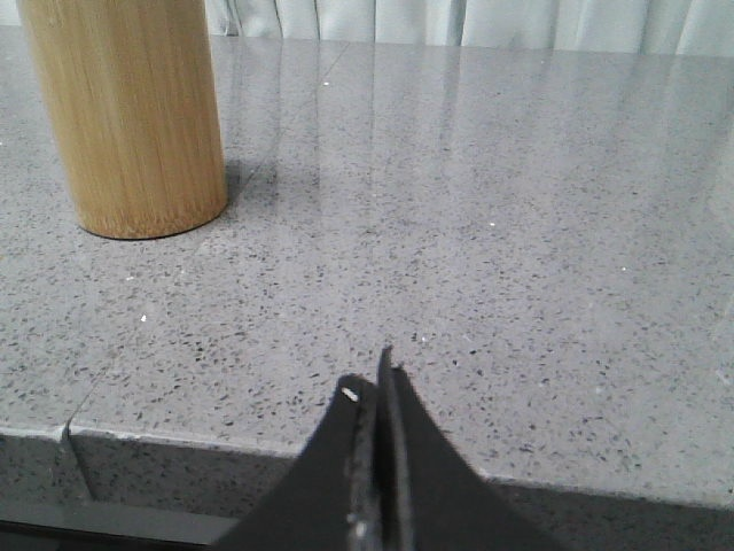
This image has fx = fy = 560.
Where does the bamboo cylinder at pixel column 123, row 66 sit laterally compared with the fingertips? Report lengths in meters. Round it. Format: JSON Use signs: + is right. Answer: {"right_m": -0.11}
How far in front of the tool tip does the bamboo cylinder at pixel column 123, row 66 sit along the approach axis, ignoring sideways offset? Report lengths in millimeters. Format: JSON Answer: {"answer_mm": 161}
